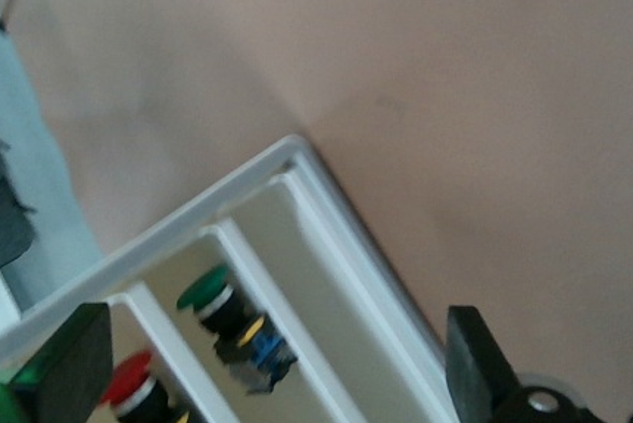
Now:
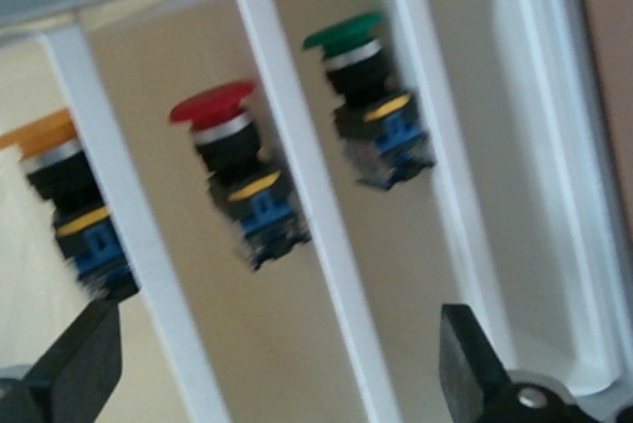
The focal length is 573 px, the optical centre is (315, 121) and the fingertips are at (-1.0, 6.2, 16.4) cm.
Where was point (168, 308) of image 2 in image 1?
out of view
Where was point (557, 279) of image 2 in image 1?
[411, 400]
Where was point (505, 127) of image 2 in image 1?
[338, 306]
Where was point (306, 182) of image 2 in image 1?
[210, 410]
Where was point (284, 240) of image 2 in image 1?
out of view
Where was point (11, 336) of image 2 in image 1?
out of view
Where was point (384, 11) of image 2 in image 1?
[227, 264]
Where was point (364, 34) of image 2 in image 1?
[219, 284]
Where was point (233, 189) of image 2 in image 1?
out of view
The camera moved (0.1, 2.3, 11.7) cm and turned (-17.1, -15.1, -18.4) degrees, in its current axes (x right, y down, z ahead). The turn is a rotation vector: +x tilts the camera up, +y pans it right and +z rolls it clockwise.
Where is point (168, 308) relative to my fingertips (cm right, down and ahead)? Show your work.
In image 1: out of view, so can't triangulate
Depth ~ 19.3 cm
Right of the camera = (x - centre x) * depth / focal length = (168 - 315) * 19.3 / 573 = -5.0 cm
Down from the camera = (y - centre y) * depth / focal length = (308 - 121) * 19.3 / 573 = 6.3 cm
Offset = (right, down, depth) - fingertips = (-5.0, 6.3, 19.3) - (-1.0, 6.2, 16.4) = (-4.0, 0.1, 2.9) cm
Between the fingers? no
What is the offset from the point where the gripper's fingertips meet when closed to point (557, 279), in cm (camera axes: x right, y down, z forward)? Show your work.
In image 1: (411, 400)
Lens distortion: small
Corrected for the turn = (411, 400) rotated by (17.1, 15.1, 18.4) degrees = (491, 260)
Parallax in x = 491 - 557 = -66 px
Pixels from centre = 491 - 315 = 176 px
Depth = (focal length * move right - pixels from centre * move ahead) / parallax = (573 * 0.1 - 176 * 11.7) / (-66) = (57.3 - 2059.2) / (-66) = -2001.9 / (-66) = 30.3 cm
Right of the camera = (x - centre x) * depth / focal length = (557 - 315) * 30.3 / 573 = 12.8 cm
Down from the camera = (y - centre y) * depth / focal length = (279 - 121) * 30.3 / 573 = 8.4 cm
Offset = (right, down, depth) - fingertips = (12.8, 8.4, 30.3) - (-1.0, 6.2, 16.4) = (13.8, 2.2, 13.9) cm
Between the fingers? no
